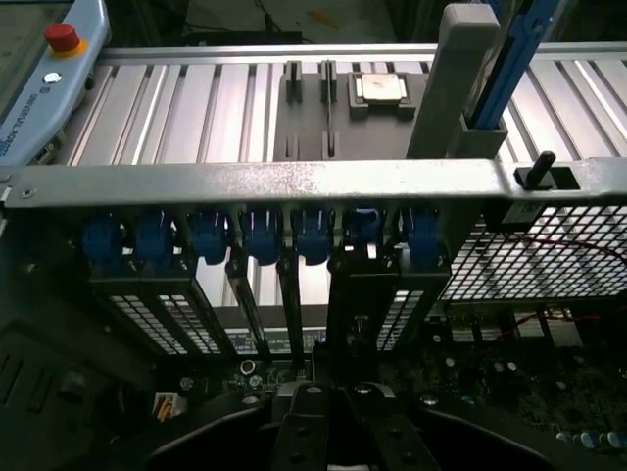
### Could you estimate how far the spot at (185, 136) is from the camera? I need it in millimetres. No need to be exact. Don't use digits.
Three hundred eighty-three millimetres

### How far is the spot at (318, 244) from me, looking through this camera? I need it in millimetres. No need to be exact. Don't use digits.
One hundred forty-six millimetres

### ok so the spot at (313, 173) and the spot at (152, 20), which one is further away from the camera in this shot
The spot at (152, 20)

